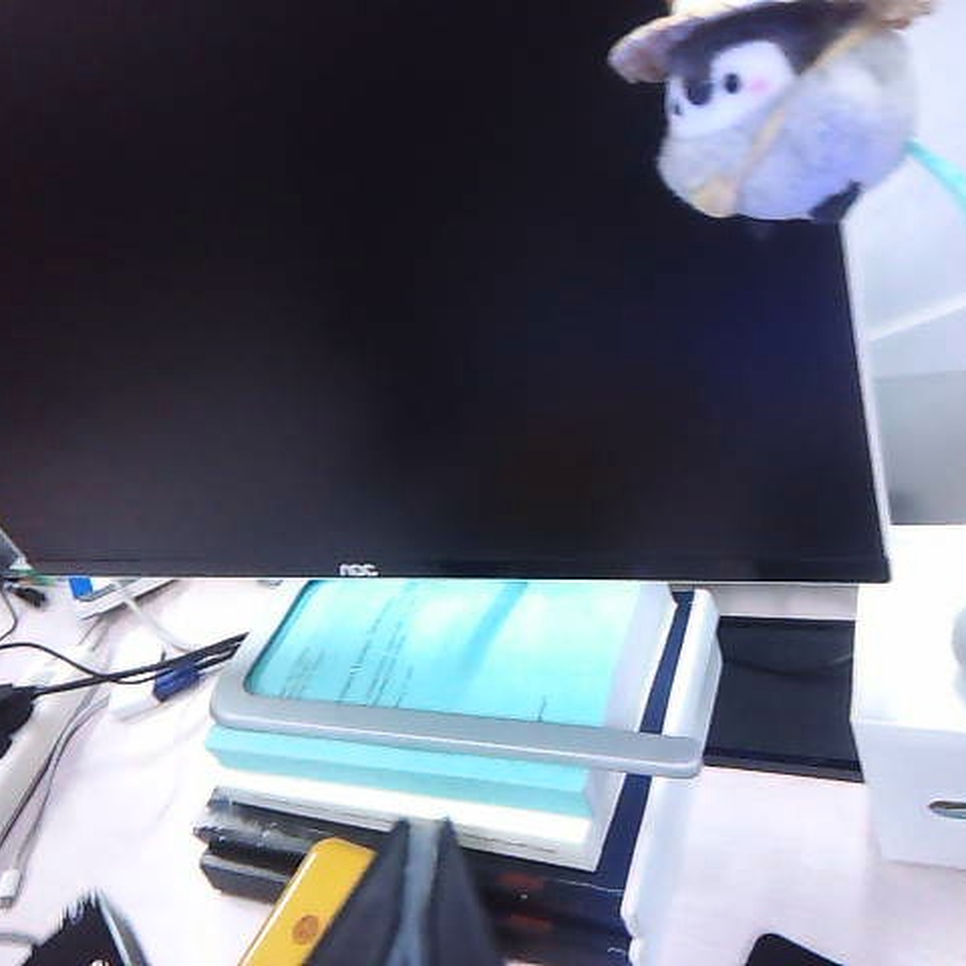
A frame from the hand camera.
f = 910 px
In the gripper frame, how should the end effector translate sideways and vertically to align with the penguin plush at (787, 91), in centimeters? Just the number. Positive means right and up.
6.8, 4.9
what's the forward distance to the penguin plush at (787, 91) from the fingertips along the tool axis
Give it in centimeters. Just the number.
15.8
